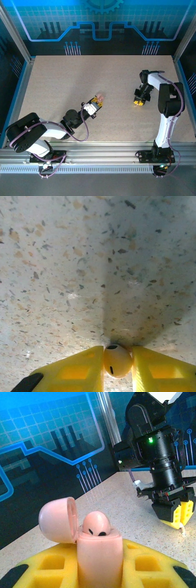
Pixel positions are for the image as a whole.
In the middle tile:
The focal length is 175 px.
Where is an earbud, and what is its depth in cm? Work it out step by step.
Pixel: (117, 361)
Endpoints: (118, 345), (118, 378)
Apparent span = 378 - 345 = 33 px
True span ~ 1.6 cm
Distance = focal length * true span / apparent span = 175 * 1.6 / 33 = 8.5 cm
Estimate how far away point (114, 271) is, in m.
0.06
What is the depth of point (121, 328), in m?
0.08
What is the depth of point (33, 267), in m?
0.07
